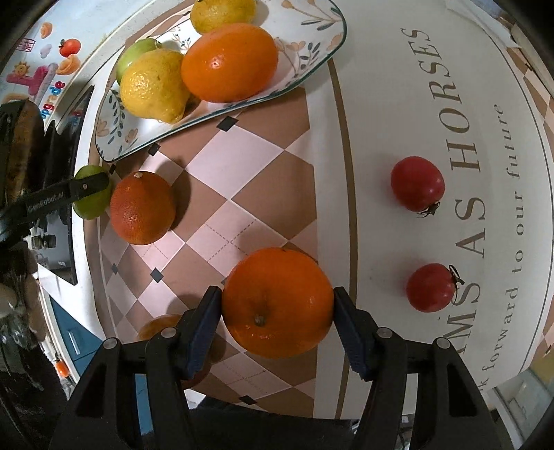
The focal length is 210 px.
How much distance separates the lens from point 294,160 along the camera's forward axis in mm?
131

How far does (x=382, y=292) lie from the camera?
12.0cm

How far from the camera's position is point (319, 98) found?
123mm

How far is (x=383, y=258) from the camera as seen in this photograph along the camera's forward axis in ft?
0.391

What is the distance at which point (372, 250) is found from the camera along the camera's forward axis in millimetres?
121

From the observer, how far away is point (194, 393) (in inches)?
6.90

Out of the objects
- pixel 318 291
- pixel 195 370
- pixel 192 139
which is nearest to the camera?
pixel 195 370

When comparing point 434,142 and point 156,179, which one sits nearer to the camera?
point 434,142

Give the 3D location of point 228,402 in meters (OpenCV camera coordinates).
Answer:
(-0.047, 0.168, 0.163)

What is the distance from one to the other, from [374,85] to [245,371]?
242mm

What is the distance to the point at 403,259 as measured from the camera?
0.377ft

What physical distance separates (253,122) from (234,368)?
0.198 meters

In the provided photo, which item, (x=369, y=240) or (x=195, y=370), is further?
(x=369, y=240)

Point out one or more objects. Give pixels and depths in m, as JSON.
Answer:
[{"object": "darker orange", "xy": [142, 207], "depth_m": 0.121}]

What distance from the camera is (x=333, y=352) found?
0.430ft

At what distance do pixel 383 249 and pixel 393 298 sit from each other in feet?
0.107

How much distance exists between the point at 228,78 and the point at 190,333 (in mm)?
127

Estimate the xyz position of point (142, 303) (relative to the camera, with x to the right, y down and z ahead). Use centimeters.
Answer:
(-14.0, 7.1, 18.5)
